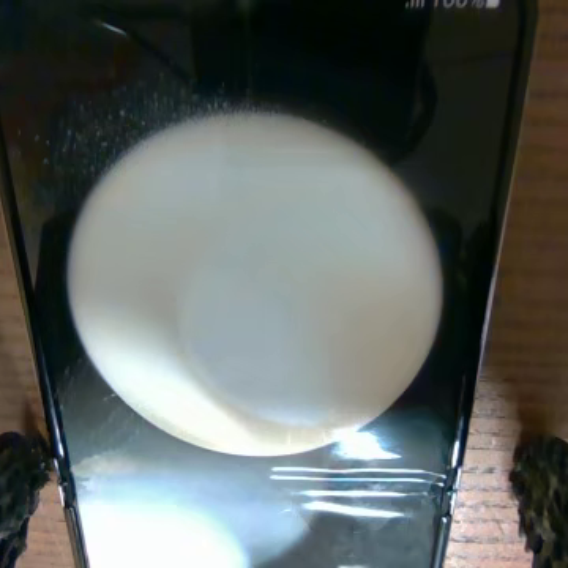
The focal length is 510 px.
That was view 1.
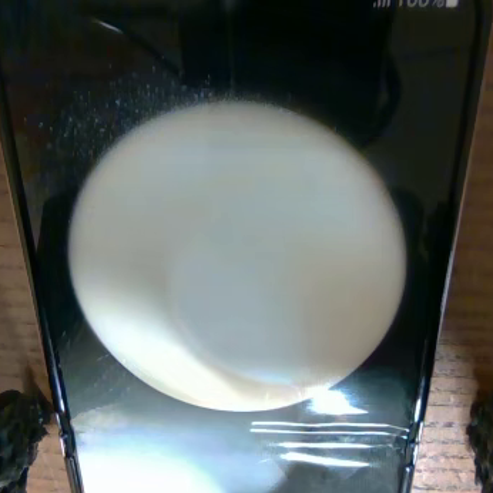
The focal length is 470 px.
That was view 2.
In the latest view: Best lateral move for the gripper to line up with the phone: right.
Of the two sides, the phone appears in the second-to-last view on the right.
